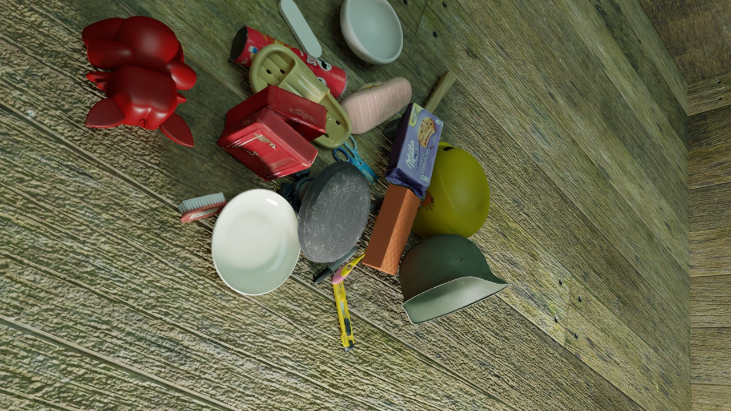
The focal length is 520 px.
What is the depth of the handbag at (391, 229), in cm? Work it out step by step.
Edge pixels: (405, 187), (378, 270)
Actual span across the view ≈ 18.3 cm
Span in the image = sqrt((405 - 378)^2 + (270 - 187)^2) = 87 px
Distance = focal length * actual span / span in the image = 520 * 18.3 / 87 = 109.4 cm
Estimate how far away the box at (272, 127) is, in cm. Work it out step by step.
Edge pixels: (225, 116), (317, 153)
Actual span across the view ≈ 17.3 cm
Span in the image = sqrt((317 - 225)^2 + (153 - 116)^2) = 99 px
Distance = focal length * actual span / span in the image = 520 * 17.3 / 99 = 90.9 cm
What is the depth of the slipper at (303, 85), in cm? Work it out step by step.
Edge pixels: (252, 56), (349, 136)
Actual span across the view ≈ 24.0 cm
Span in the image = sqrt((349 - 252)^2 + (136 - 56)^2) = 126 px
Distance = focal length * actual span / span in the image = 520 * 24.0 / 126 = 99.0 cm
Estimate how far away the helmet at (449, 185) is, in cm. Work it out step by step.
Edge pixels: (452, 145), (422, 237)
Actual span across the view ≈ 22.3 cm
Span in the image = sqrt((452 - 422)^2 + (237 - 145)^2) = 97 px
Distance = focal length * actual span / span in the image = 520 * 22.3 / 97 = 119.5 cm
